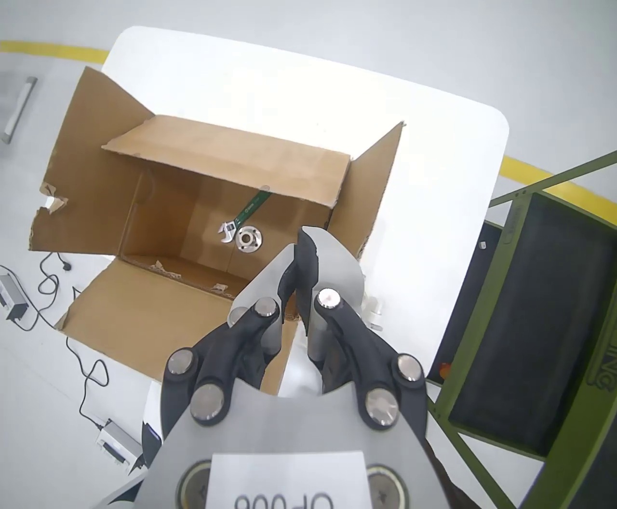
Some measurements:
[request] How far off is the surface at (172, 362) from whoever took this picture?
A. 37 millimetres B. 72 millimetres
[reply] B
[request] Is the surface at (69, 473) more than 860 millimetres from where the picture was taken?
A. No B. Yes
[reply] B
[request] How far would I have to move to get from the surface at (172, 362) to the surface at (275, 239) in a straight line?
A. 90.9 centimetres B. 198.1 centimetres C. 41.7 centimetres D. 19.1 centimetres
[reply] C
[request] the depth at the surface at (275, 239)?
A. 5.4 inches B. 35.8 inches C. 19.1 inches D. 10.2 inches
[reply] C
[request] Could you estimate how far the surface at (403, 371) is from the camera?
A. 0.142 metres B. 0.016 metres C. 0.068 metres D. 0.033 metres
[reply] C
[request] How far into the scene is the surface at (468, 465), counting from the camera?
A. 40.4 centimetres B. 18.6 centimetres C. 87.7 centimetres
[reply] A
